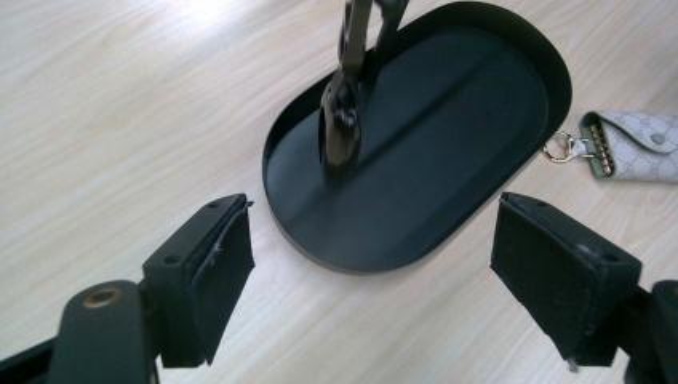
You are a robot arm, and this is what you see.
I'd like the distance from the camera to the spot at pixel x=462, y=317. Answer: roughly 10.0 inches
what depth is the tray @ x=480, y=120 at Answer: roughly 12.2 inches
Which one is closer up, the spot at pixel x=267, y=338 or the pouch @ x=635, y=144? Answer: the spot at pixel x=267, y=338
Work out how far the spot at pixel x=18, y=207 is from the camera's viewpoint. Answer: roughly 9.6 inches
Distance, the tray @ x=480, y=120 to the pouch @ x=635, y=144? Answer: roughly 5.1 inches
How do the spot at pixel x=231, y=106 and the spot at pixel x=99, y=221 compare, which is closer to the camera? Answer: the spot at pixel x=99, y=221
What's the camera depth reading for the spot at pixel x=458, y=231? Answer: roughly 10.9 inches
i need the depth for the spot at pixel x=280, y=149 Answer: roughly 11.0 inches
